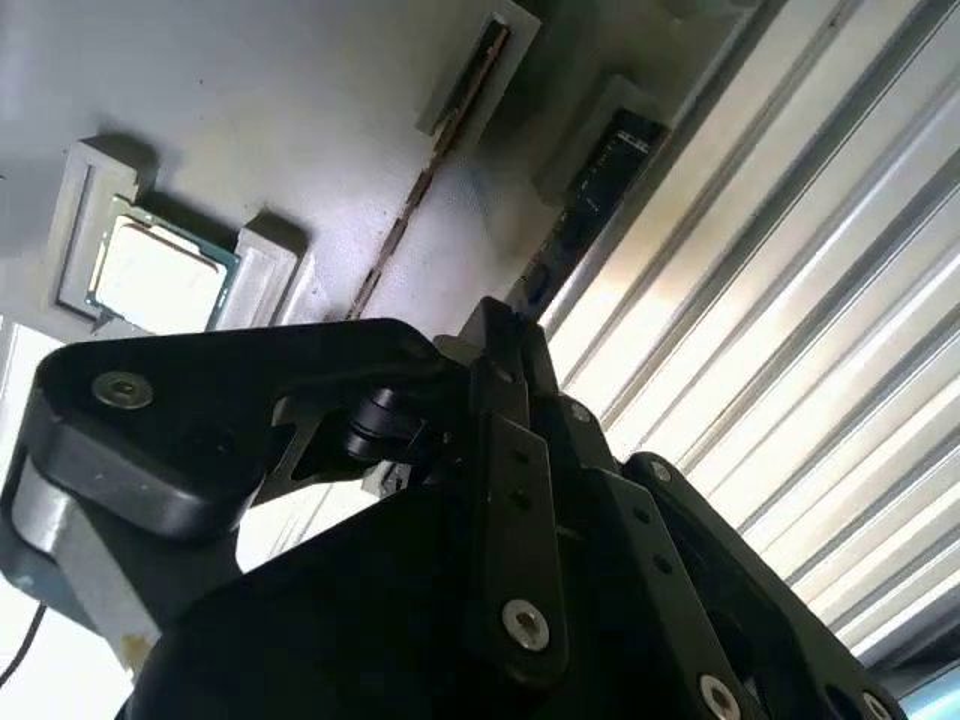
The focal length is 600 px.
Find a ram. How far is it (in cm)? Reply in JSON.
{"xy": [588, 203], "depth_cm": 14.2}
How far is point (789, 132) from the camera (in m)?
0.170
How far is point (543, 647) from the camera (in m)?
0.062
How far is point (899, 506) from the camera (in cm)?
23.5
